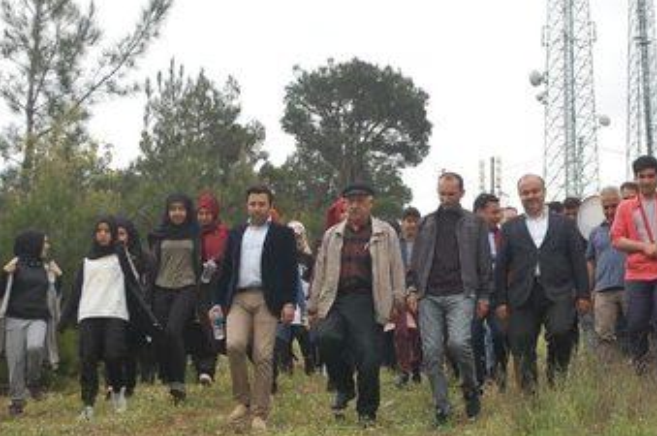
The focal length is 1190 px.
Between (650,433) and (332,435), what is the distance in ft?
9.10

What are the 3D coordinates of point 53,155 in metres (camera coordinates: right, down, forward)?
(-6.41, -1.44, 28.68)

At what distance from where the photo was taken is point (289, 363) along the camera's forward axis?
51.7ft

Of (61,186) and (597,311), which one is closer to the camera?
(597,311)

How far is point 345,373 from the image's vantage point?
10.9 meters

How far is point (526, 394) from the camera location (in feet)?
32.2

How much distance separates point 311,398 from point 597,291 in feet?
10.6

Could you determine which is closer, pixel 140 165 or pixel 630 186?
pixel 630 186

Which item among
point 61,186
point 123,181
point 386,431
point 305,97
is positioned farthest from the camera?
point 305,97

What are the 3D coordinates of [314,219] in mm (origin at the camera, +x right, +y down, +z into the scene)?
(-401, 62, 36431)

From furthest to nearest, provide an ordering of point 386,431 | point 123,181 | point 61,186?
point 123,181, point 61,186, point 386,431

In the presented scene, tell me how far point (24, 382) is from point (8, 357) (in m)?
0.32

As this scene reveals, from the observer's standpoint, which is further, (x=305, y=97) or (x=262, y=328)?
(x=305, y=97)

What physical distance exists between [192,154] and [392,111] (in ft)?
72.8

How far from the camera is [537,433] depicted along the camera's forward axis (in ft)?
28.1

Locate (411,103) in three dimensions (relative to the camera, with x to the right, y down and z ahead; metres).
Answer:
(3.41, -4.68, 48.86)

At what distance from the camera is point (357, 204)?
1044cm

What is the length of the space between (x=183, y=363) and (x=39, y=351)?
161 cm

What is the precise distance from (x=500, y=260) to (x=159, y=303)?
4105 mm

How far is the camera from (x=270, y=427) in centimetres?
1067

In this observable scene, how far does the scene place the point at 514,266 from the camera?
10.4 m

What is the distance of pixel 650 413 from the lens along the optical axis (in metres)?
8.78

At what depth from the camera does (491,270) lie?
34.0ft
